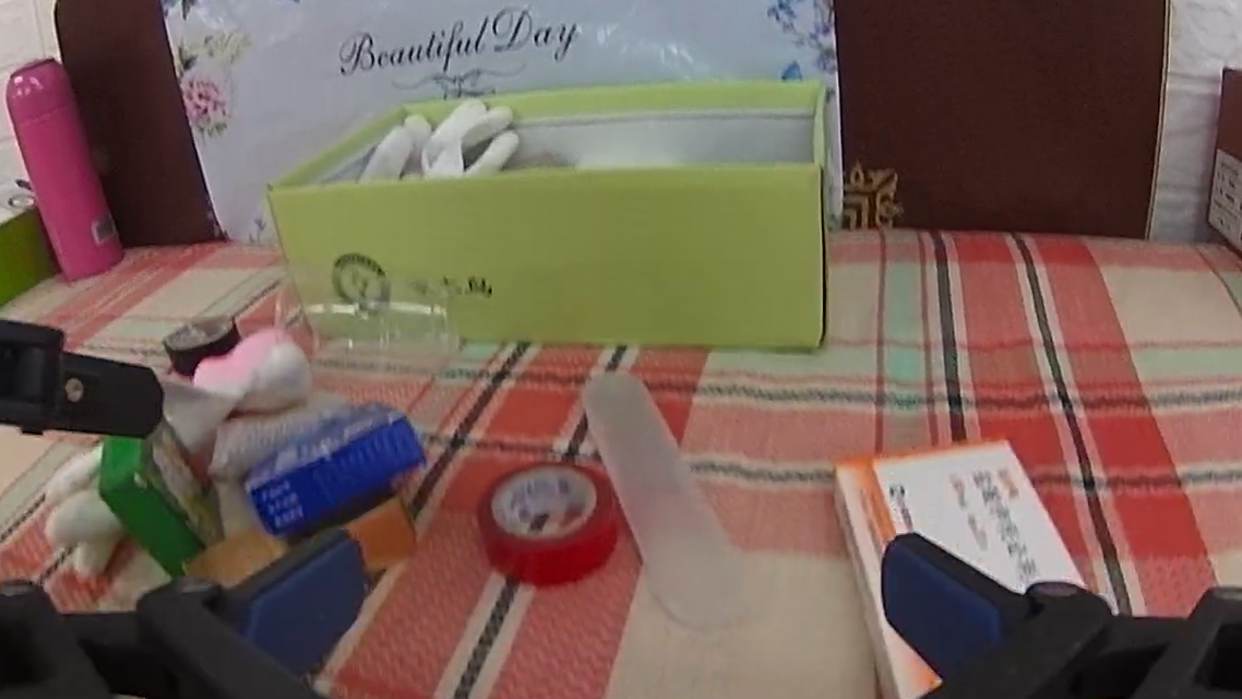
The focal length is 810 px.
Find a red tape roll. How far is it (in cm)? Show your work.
Pixel: (552, 523)
Edges: (482, 538), (615, 508)
Size in pixels = sqrt((615 - 482)^2 + (538 - 508)^2) = 136 px
True size: about 4.6 cm
Distance from the camera = focal length * true size / size in pixels = 810 * 4.6 / 136 = 27.4 cm
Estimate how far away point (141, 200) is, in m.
0.628
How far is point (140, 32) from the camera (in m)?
0.548
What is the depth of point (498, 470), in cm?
31.8
